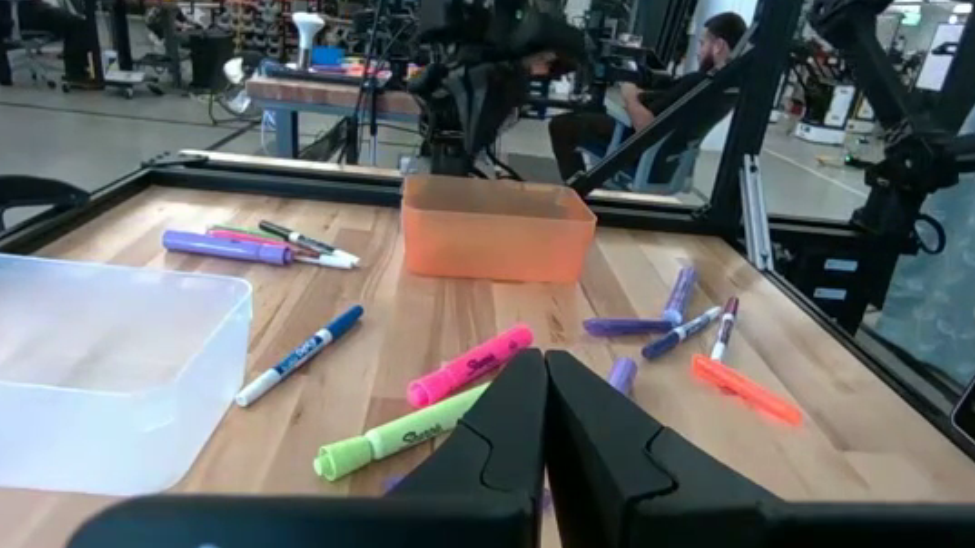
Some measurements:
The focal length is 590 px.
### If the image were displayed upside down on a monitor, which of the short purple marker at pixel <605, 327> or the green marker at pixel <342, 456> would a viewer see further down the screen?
the short purple marker

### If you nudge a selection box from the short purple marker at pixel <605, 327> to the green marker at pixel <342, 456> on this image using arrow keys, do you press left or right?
left

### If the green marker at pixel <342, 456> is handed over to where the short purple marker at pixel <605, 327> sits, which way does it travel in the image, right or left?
right

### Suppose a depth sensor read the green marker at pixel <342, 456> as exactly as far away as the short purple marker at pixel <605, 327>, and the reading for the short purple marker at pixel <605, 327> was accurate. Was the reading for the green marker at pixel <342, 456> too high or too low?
too high

